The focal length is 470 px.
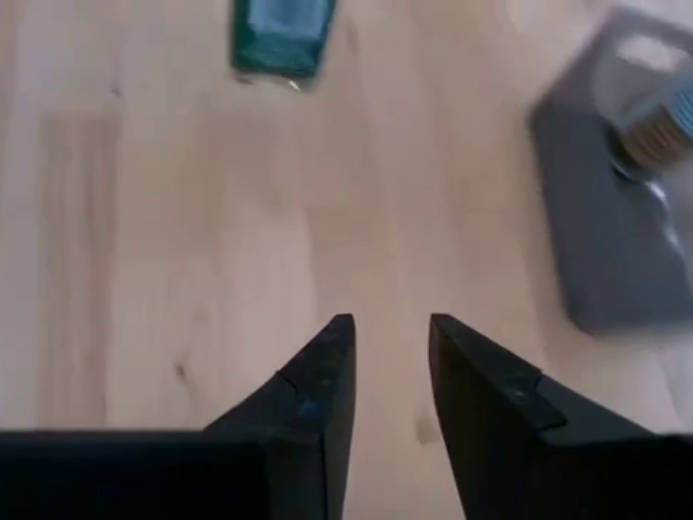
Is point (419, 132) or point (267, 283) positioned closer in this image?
point (267, 283)

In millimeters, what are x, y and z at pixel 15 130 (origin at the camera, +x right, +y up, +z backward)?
(-156, 61, -221)

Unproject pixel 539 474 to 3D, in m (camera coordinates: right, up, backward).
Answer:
(0.026, -0.029, -0.063)

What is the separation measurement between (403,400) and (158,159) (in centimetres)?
17.5

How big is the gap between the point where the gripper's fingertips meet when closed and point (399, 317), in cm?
14.8

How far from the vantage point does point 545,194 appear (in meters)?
0.326

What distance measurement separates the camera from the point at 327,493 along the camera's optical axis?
6.5cm

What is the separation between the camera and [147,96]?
0.821 feet

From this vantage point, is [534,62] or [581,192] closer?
[581,192]

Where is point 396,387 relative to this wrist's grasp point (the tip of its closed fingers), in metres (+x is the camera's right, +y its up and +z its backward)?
(0.014, -0.047, -0.133)

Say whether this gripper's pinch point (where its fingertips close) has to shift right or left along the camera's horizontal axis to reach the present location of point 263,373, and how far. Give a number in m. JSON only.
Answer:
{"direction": "left", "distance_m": 0.050}

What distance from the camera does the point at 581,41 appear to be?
0.406 meters

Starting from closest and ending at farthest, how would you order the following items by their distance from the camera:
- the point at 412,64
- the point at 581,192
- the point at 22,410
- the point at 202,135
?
the point at 22,410 → the point at 202,135 → the point at 581,192 → the point at 412,64

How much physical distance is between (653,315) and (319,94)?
9.87 inches

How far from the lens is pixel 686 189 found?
37.6 centimetres

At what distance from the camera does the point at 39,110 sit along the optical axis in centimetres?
22.8

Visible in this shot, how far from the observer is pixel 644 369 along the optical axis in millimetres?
303

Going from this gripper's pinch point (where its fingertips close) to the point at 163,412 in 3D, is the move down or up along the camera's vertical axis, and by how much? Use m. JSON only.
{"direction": "down", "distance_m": 0.047}

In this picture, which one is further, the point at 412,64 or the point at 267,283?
the point at 412,64

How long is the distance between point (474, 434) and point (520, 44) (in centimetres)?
37.3

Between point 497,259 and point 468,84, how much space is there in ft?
0.438

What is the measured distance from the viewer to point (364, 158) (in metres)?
0.284

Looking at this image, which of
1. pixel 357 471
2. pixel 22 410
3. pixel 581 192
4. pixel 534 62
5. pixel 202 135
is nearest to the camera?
pixel 22 410

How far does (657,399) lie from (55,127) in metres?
0.380

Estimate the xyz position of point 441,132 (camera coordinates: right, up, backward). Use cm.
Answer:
(6.3, 8.5, -31.3)

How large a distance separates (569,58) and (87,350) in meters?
0.409

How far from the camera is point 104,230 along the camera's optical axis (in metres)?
0.220
